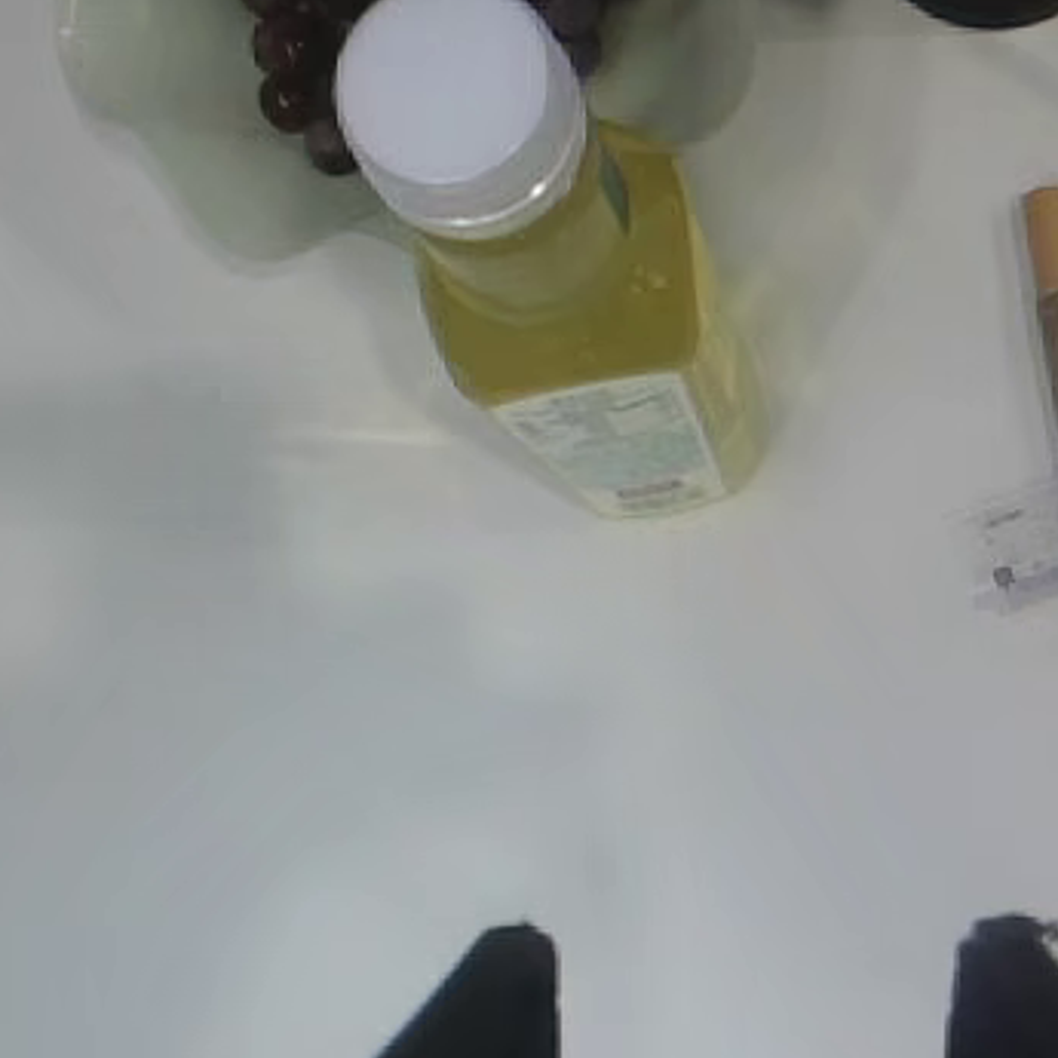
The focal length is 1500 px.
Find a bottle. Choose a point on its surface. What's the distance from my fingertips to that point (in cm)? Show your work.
Where the fingertips would meet: pixel (751, 1029), depth ~ 12.0 cm
Bottle: pixel (568, 280), depth ~ 29.2 cm
Ahead = object depth - fingertip depth = 29.2 - 12.0 = 17.2 cm
Right of the fingertips ~ -3.2 cm
Down from the fingertips ~ -10.0 cm
Straight-line distance = sqrt(ahead**2 + right**2 + down**2) = sqrt(17.2**2 + (-3.2)**2 + (-10.0)**2) = 20.2 cm
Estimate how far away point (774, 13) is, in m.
0.464
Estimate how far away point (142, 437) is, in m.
0.472
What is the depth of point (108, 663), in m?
0.463
